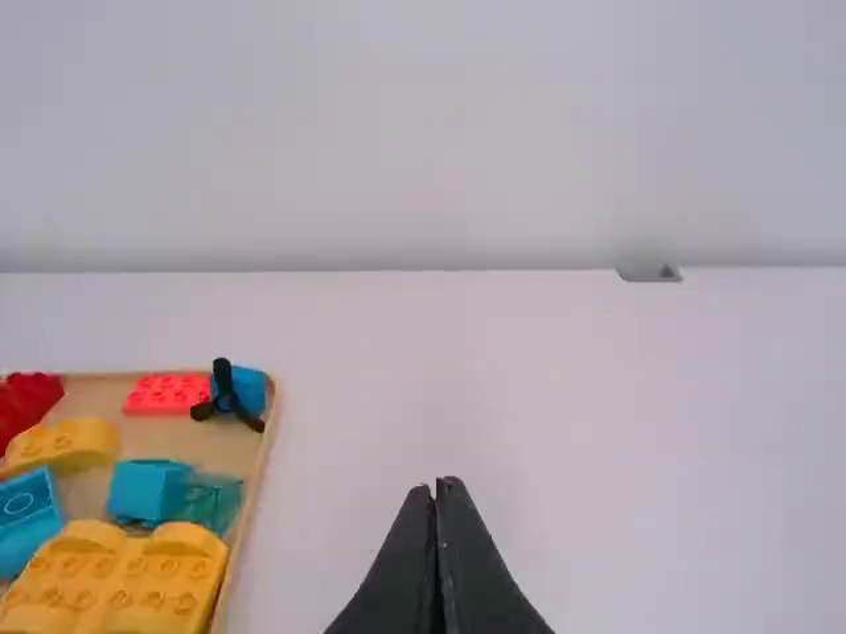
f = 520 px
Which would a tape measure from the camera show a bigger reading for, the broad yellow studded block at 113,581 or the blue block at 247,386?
The blue block.
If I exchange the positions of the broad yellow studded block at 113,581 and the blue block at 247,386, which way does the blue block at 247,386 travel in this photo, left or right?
Left.
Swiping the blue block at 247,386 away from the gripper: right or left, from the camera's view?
Left.
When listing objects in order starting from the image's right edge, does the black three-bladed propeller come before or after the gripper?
After.
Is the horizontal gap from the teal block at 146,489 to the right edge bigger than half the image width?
Yes.
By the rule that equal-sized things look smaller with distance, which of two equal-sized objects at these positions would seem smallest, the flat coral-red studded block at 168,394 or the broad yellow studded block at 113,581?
The flat coral-red studded block.
